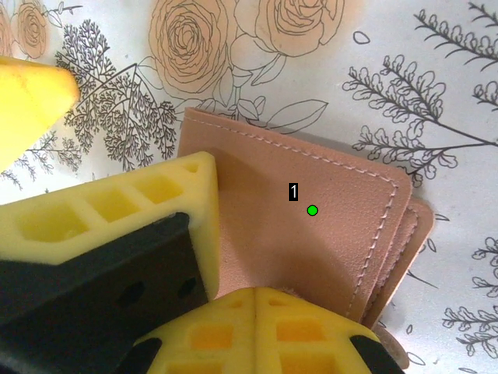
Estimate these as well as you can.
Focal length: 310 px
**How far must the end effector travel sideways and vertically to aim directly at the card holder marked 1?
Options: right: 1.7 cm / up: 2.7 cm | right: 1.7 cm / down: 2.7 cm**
right: 1.7 cm / up: 2.7 cm

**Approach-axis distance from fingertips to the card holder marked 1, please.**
0.9 cm

